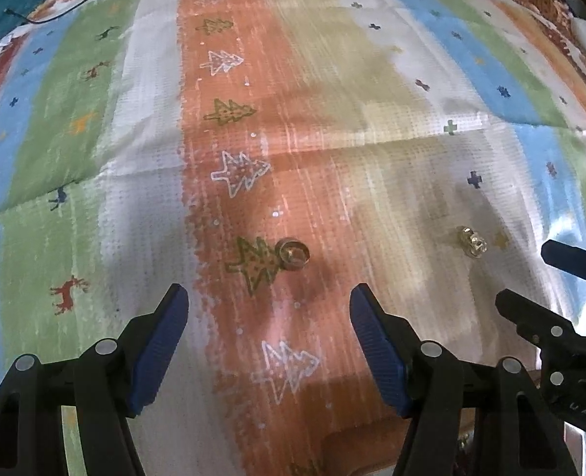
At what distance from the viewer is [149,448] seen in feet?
0.443

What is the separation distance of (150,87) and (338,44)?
0.199 meters

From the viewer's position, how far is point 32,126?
209mm

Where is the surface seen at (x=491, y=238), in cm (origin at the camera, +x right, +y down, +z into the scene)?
(16.3, 0.3, 20.7)

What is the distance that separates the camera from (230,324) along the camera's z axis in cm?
17.1

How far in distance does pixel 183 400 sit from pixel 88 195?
160mm

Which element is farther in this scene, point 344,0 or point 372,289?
point 344,0

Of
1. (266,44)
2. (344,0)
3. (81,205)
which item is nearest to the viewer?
(81,205)

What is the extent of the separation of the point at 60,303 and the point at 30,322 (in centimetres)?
3.7

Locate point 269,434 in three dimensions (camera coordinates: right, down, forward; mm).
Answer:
(-11, 116, 148)

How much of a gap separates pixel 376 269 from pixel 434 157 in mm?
113

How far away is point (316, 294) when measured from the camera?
0.186 metres

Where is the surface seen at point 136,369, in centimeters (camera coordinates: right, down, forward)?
(-4.3, 3.8, 7.1)

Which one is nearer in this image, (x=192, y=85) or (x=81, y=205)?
(x=81, y=205)

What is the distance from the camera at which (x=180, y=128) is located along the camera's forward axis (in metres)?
0.218

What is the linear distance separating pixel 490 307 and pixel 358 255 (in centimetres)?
11.7

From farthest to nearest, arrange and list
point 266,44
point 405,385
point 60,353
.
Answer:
point 266,44 > point 60,353 > point 405,385

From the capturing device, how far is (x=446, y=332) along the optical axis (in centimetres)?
18.4

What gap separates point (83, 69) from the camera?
0.238m

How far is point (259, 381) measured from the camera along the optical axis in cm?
16.0

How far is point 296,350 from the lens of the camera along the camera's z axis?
172mm

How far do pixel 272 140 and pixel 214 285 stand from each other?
0.378 feet

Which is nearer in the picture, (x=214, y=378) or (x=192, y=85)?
(x=214, y=378)
